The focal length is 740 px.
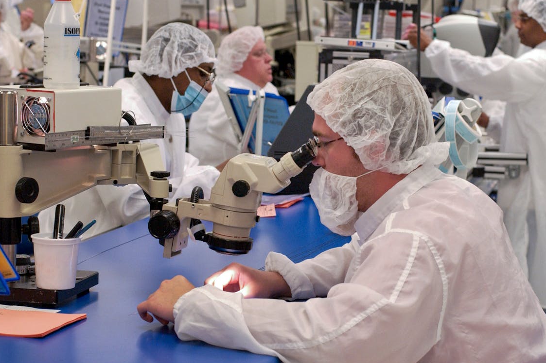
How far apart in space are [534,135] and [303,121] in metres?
1.38

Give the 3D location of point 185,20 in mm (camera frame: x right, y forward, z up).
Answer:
(-523, 4470, 969)

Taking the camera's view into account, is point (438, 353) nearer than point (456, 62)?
Yes

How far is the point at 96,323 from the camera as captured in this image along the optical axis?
4.39 feet

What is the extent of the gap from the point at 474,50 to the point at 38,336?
3.10 m

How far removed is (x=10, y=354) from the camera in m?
1.18

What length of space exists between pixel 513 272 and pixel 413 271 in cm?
25

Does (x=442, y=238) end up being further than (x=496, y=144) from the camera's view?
No

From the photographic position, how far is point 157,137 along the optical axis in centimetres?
152

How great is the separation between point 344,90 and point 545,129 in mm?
2289

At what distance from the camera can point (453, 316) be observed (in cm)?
123

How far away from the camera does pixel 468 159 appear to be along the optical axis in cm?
222

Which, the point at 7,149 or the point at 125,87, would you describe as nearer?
the point at 7,149

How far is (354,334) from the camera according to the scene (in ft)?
3.68

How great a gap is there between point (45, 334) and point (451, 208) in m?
0.72

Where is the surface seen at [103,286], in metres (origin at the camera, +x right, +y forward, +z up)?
(-0.35, 1.55, -0.22)

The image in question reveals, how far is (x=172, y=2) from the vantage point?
4072mm

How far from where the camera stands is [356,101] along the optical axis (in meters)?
1.29

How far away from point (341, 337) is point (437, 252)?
209 mm

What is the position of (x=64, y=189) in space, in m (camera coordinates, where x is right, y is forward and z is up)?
(-0.40, 1.43, -0.02)

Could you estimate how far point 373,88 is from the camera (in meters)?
1.29

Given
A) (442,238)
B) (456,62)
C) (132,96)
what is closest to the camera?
(442,238)

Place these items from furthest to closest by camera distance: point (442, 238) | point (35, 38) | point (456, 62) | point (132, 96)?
1. point (35, 38)
2. point (456, 62)
3. point (132, 96)
4. point (442, 238)
